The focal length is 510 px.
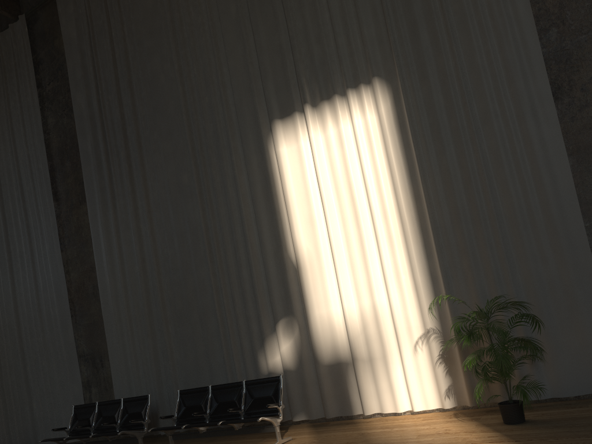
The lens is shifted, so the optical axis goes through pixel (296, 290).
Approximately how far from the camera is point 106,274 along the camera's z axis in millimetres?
9198

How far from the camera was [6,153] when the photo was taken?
10.6 meters

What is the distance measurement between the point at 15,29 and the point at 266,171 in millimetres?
7063

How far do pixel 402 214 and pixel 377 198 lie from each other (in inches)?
17.2

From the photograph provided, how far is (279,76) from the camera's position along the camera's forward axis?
7426mm

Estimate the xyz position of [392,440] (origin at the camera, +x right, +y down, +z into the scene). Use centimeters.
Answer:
(105, 162, 550)

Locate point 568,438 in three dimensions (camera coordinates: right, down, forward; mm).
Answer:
(2354, 1279, 4396)

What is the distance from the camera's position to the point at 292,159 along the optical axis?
7.36 meters

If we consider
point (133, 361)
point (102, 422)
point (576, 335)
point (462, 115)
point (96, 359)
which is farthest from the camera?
point (96, 359)

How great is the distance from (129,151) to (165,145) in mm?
893

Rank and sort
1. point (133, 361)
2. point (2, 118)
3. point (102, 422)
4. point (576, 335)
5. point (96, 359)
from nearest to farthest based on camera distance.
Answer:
point (576, 335) < point (102, 422) < point (133, 361) < point (96, 359) < point (2, 118)

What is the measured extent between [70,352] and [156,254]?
2913 mm

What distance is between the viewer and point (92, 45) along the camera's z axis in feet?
30.4

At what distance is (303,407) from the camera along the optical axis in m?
7.32

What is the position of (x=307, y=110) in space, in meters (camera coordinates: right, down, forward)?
(0.16, -2.53, 7.13)

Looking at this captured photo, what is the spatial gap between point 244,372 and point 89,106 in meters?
5.78

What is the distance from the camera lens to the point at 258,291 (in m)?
7.61

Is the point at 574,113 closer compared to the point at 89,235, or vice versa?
the point at 574,113

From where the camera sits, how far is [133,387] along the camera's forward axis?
29.7 ft

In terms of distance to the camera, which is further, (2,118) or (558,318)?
(2,118)

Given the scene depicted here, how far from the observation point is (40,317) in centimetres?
1013

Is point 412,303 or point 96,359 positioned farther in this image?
point 96,359

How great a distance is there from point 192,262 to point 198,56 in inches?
131
